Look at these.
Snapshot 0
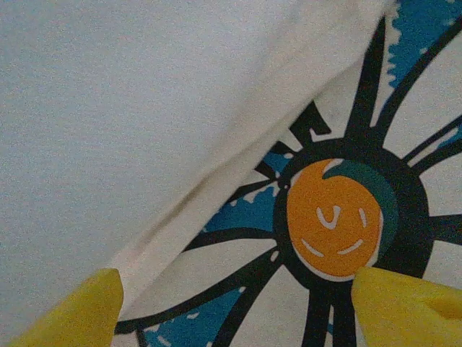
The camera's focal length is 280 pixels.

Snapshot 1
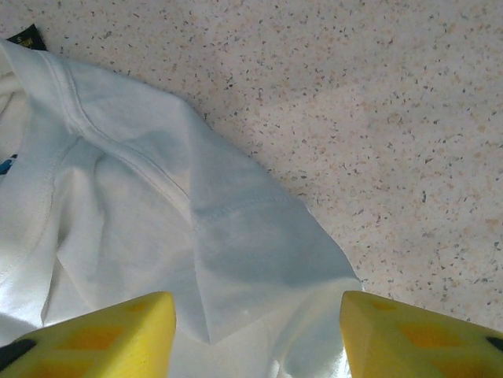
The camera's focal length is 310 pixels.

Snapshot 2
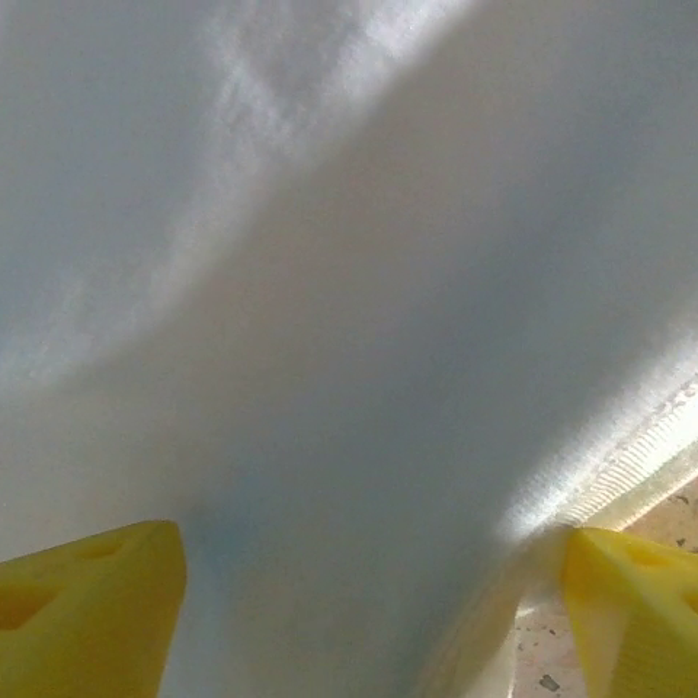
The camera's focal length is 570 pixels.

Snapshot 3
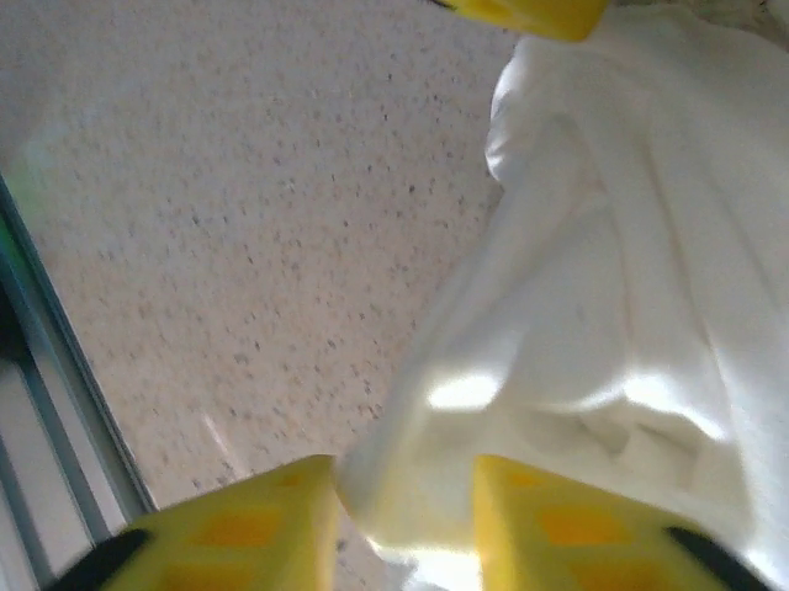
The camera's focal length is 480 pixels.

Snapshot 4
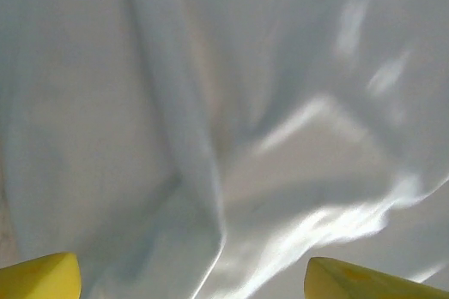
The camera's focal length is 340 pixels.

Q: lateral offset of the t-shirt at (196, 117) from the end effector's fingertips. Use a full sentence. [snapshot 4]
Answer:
The lateral shift required before the jaws line up with the t-shirt at (196, 117) is 0.2 cm to the right.
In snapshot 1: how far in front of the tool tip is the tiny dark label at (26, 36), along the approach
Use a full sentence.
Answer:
Measured along the approach axis, the fingertips are short of the tiny dark label at (26, 36) by 19.3 cm.
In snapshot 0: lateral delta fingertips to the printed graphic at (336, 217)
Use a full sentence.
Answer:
The left/right gap between the gripper fingers and the printed graphic at (336, 217) measures 4.0 cm to the right.
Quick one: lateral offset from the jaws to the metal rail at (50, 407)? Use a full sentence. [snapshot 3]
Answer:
Compared with the fingertips, the metal rail at (50, 407) sits off to the side by 18.1 cm to the left.
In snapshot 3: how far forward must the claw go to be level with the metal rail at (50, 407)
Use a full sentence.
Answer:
The metal rail at (50, 407) lies ahead of the gripper tips, along the gripper axis, by 12.8 cm.
